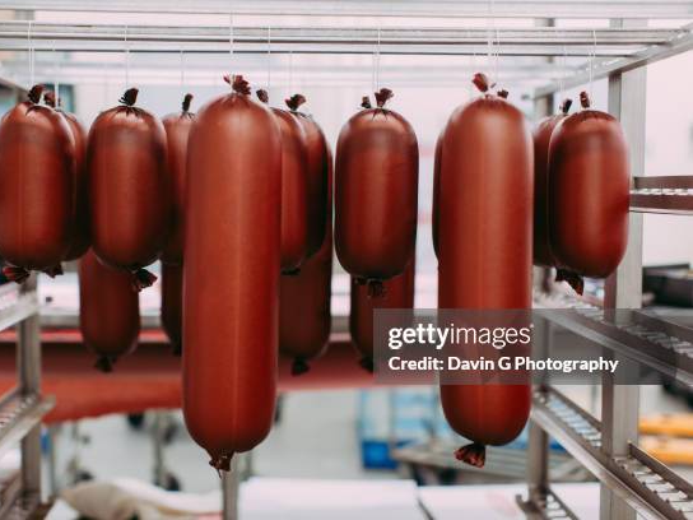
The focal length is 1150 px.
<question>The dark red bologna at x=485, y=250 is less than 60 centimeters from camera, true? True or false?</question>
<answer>False</answer>
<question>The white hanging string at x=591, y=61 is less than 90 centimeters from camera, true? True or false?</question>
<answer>False</answer>
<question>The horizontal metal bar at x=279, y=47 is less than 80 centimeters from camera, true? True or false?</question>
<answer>False</answer>
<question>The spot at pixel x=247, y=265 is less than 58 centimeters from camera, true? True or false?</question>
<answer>False</answer>
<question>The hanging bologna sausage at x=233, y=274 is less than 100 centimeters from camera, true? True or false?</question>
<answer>False</answer>
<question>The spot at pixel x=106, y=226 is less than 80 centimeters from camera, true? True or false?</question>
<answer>False</answer>
